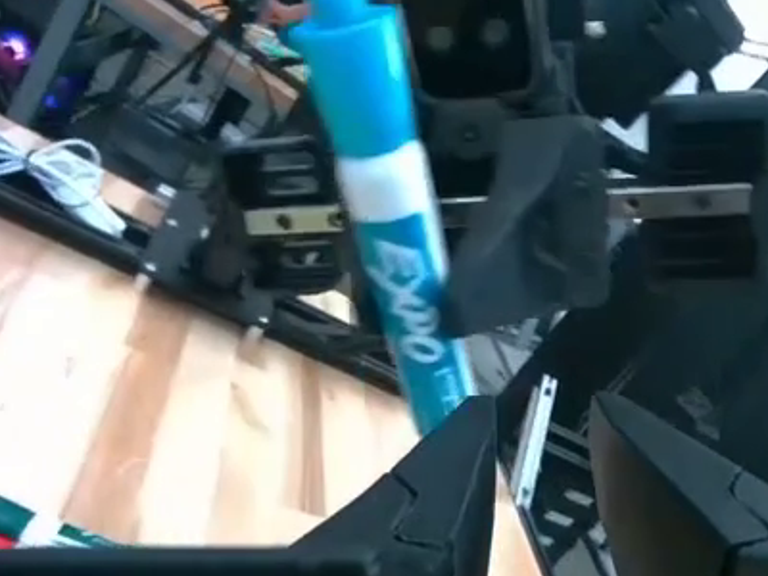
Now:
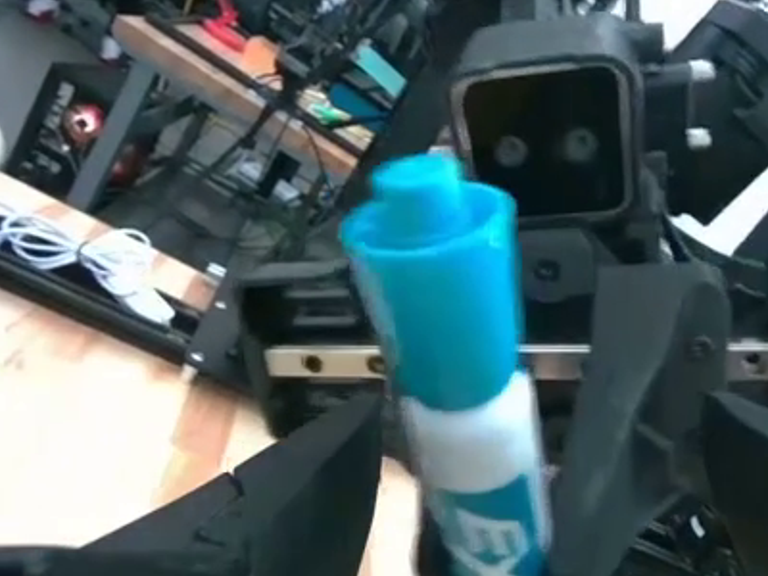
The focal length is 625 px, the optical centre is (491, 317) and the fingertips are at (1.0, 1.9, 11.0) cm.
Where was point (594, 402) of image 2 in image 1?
[489, 206]
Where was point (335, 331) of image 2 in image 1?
[302, 198]
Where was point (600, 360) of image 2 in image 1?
[499, 184]
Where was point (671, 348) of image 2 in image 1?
[556, 177]
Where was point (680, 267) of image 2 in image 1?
[569, 118]
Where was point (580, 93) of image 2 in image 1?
out of view
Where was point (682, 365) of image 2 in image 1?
[571, 200]
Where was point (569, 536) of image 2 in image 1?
[462, 280]
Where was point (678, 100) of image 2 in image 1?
out of view
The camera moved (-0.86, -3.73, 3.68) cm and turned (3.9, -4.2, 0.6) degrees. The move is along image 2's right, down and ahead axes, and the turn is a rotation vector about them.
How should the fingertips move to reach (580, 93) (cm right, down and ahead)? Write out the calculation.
Same point in image 1: out of view, so can't triangulate
Depth by eye ≈ 15.6 cm
Right of the camera = (x - centre x) · depth / focal length = (580 - 491) · 15.6 / 625 = 2.2 cm
Down from the camera = (y - centre y) · depth / focal length = (93 - 317) · 15.6 / 625 = -5.6 cm
From the fingertips = (right, down, depth) - fingertips = (2.2, -5.6, 15.6) - (1.0, 1.9, 11.0) = (1.2, -7.5, 4.6) cm
Between the fingers? no
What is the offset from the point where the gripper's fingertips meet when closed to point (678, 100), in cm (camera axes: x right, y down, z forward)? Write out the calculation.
Same point in image 1: out of view, so can't triangulate
Depth by eye ≈ 17.7 cm
Right of the camera = (x - centre x) · depth / focal length = (678 - 491) · 17.7 / 625 = 5.3 cm
Down from the camera = (y - centre y) · depth / focal length = (100 - 317) · 17.7 / 625 = -6.1 cm
From the fingertips = (right, down, depth) - fingertips = (5.3, -6.1, 17.7) - (1.0, 1.9, 11.0) = (4.3, -8.0, 6.7) cm
Between the fingers? no
